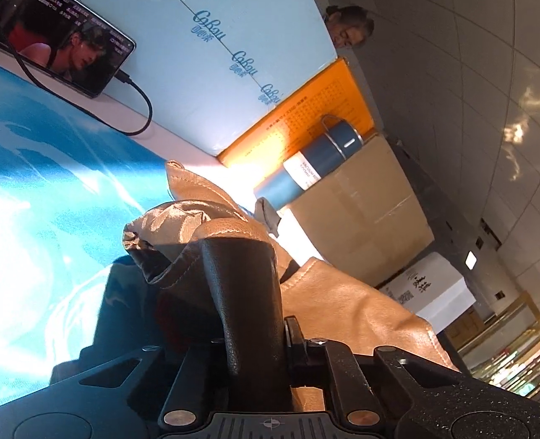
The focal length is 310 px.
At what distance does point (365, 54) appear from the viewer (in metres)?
4.226

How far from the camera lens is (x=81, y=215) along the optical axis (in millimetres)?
163

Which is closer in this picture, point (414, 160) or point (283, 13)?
point (283, 13)

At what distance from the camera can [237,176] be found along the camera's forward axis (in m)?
0.569

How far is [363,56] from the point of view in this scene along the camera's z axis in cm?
437.3

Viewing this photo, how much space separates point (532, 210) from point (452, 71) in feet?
5.785

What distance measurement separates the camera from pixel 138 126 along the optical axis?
1.107 ft

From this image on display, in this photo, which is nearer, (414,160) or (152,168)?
(152,168)

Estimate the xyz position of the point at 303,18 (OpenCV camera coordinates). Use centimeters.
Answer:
(4.6, -28.3, 37.1)

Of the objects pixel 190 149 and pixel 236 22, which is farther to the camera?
pixel 190 149

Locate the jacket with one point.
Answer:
[356, 310]

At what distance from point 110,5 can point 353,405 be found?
0.352 meters

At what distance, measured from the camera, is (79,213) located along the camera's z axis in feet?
0.533

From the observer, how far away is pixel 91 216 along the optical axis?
6.75 inches

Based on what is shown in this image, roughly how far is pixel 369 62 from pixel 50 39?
5.015 meters

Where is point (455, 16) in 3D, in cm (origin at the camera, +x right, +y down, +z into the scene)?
(151.4, -174.5, 186.4)

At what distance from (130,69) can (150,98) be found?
5.6 cm

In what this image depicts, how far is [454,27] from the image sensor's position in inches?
78.79
